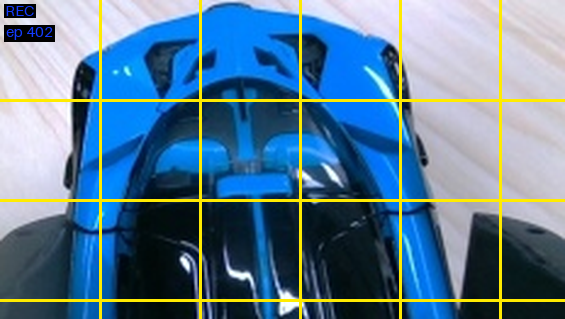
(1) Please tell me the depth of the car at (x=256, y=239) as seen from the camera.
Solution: 7.5cm
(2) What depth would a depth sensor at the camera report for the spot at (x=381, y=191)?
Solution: 8.3cm
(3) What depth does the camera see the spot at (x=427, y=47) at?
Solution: 18.6cm
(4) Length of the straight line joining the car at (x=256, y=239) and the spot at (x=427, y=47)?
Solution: 13.1cm
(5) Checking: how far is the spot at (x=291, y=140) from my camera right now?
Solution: 8.5cm
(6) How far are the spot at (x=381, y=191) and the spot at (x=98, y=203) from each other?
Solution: 4.3cm
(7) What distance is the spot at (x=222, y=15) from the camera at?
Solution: 9.7cm
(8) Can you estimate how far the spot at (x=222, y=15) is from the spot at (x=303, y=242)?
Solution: 4.5cm
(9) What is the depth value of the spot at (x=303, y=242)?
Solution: 7.7cm
